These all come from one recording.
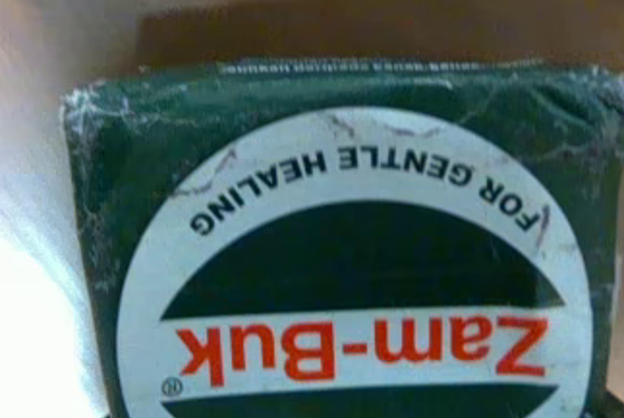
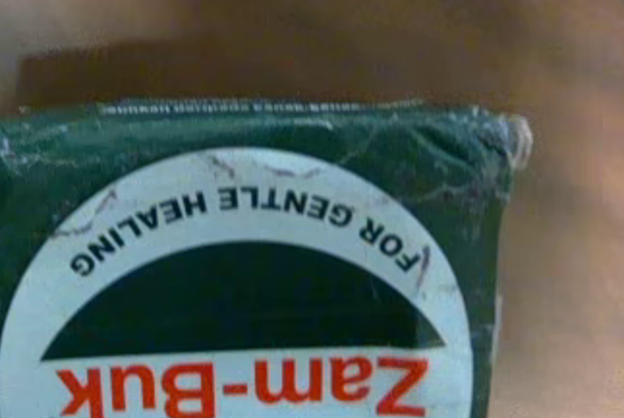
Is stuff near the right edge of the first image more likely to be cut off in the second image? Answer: no
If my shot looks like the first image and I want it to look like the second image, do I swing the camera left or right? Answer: right
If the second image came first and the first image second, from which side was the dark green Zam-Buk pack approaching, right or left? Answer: left
